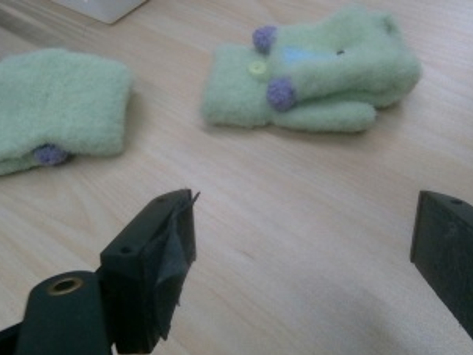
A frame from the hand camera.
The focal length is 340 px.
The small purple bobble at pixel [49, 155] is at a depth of 18 cm.
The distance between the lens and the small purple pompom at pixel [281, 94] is 17 cm.
